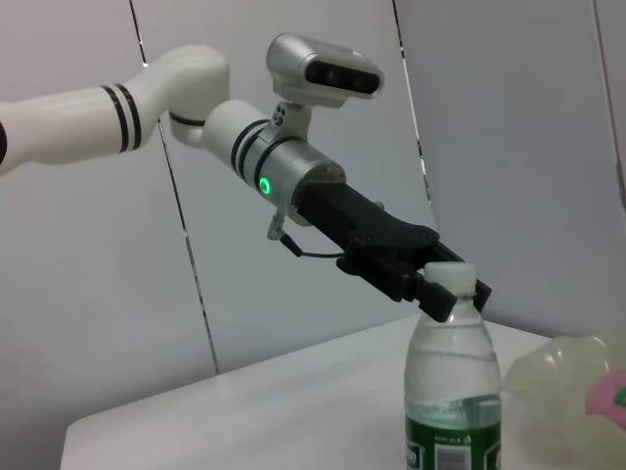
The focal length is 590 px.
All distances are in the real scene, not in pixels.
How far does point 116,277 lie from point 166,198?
13.3cm

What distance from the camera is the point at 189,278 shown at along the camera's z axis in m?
0.88

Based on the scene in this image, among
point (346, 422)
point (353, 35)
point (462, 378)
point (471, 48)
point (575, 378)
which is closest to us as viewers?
point (462, 378)

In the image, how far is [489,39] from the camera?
75.7 centimetres

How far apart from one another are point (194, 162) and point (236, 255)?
152 mm

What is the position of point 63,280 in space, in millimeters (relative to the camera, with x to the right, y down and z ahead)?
(-356, 61, 829)

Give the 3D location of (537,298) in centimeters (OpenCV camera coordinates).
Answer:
(28.9, 8.1, 79.0)

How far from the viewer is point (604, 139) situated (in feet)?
2.05

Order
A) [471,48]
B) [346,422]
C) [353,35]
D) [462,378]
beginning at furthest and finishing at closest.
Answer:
[353,35]
[471,48]
[346,422]
[462,378]

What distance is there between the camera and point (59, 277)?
828 millimetres

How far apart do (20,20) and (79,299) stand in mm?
384

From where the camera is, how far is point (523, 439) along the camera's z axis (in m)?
0.52

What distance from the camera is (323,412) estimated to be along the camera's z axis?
0.67 meters

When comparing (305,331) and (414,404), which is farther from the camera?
(305,331)

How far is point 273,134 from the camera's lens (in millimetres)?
497

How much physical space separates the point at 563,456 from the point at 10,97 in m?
0.78

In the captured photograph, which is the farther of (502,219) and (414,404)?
(502,219)

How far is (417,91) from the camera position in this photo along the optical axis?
3.116 feet

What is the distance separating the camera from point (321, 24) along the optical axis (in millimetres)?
920

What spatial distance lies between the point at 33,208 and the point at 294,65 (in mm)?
528

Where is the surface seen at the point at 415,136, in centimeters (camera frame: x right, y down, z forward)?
(15.8, -16.6, 98.0)
